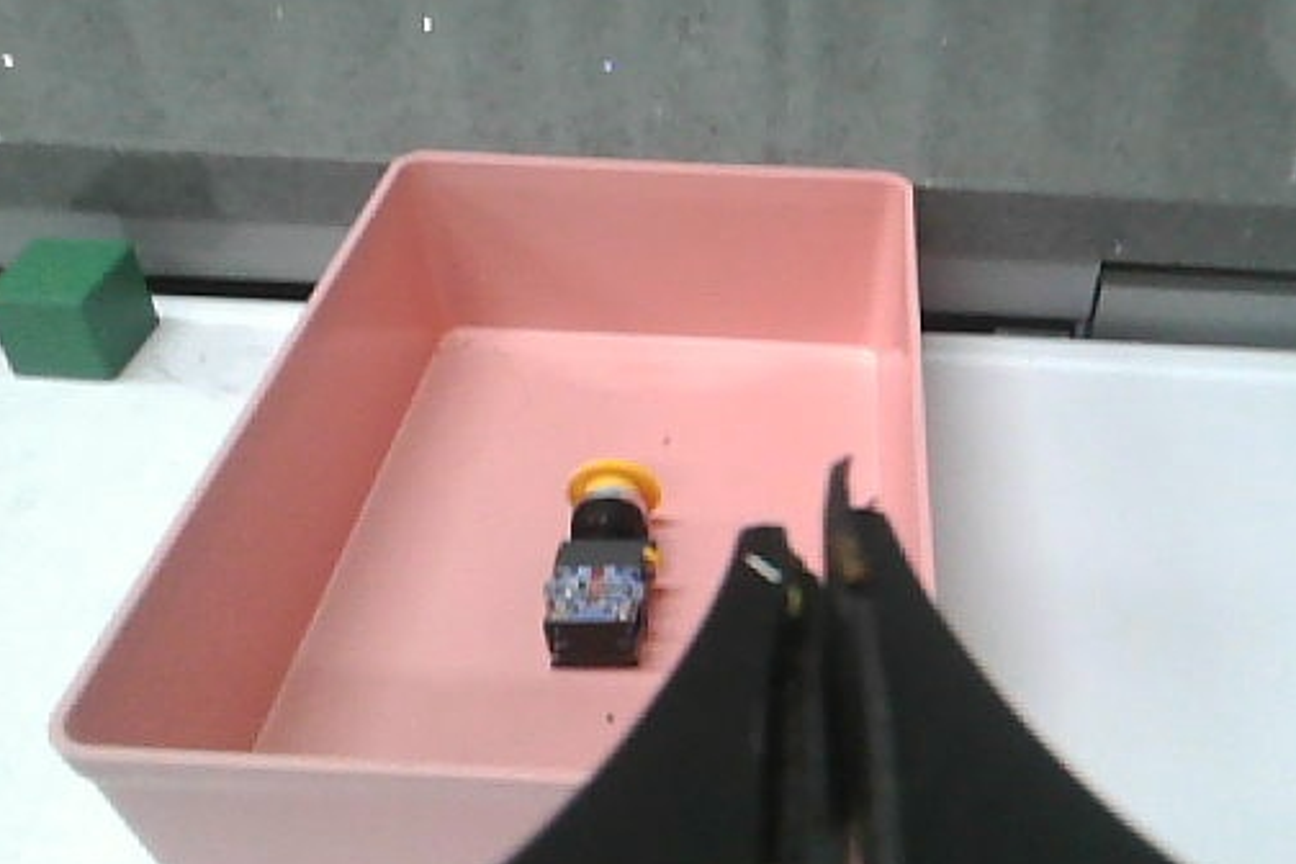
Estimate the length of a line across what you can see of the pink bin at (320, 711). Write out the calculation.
Physical size: about 36.6 cm
Edges: (78, 767), (911, 199)
Apparent size = sqrt((911 - 78)^2 + (767 - 199)^2) = 1008 px
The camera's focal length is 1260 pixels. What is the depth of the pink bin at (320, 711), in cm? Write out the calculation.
Distance = focal length * physical size / apparent size = 1260 * 36.6 / 1008 = 45.8 cm
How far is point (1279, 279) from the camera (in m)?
0.631
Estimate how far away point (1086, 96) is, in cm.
67.5
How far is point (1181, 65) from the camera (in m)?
0.707
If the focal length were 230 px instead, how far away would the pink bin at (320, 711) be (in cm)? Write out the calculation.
Distance = focal length * physical size / apparent size = 230 * 36.6 / 1008 = 8.4 cm
